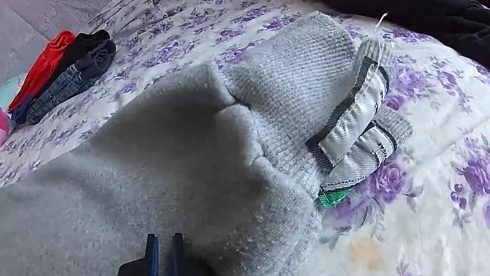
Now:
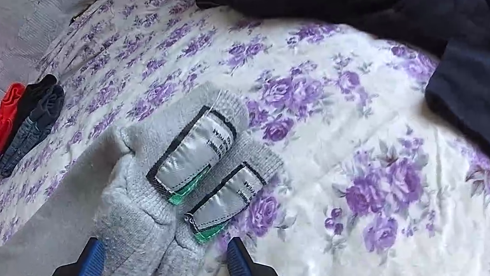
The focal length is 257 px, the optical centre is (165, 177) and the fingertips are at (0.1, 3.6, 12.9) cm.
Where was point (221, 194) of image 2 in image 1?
[352, 152]
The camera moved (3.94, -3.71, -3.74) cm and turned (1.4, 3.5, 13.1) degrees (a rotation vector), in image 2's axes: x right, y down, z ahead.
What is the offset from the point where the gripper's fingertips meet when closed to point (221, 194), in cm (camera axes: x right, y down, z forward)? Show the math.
Same point in image 1: (352, 152)
Lens distortion: too large to triangulate
Estimated depth ≈ 12.8 cm
Right of the camera = (x - centre x) × depth / focal length = (221 - 165) × 12.8 / 257 = 2.8 cm
Down from the camera = (y - centre y) × depth / focal length = (194 - 177) × 12.8 / 257 = 0.8 cm
Offset = (right, down, depth) - fingertips = (2.8, 0.8, 12.8) - (0.1, 3.6, 12.9) = (2.7, -2.8, -0.1) cm
Between the fingers? no
